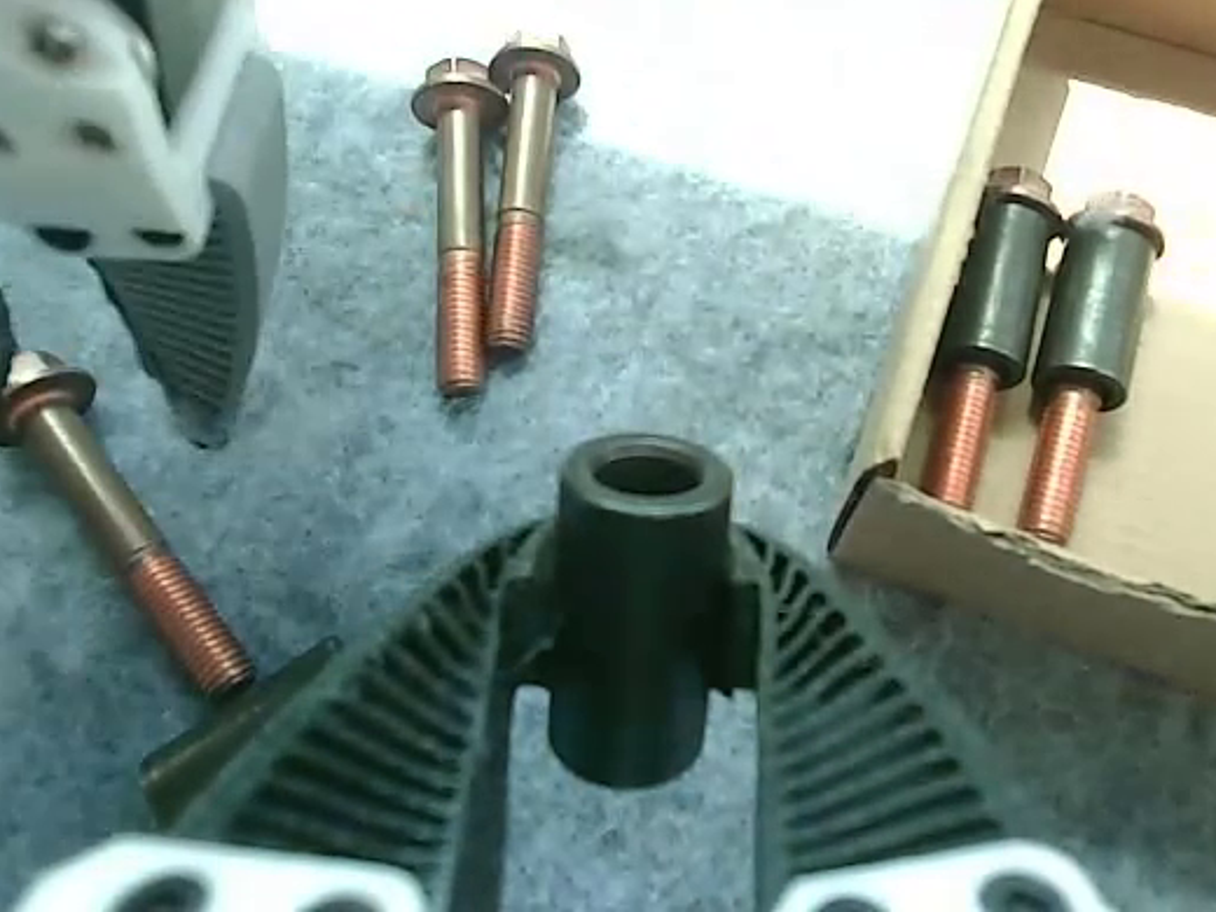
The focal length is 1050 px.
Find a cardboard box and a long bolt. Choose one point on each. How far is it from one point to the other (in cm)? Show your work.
Cardboard box: pixel (1205, 52), depth ≈ 25.1 cm
Long bolt: pixel (534, 68), depth ≈ 22.8 cm
Difference in the image plane ≈ 15.6 cm
Depth difference = 25.1 − 22.8 = 2.3 cm
Straight-line distance = √(difference in the image plane² + depth difference²) = √(15.6² + 2.3²) = 15.8 cm
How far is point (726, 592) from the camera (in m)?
0.11
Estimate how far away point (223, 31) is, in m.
0.12
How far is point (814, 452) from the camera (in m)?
0.20
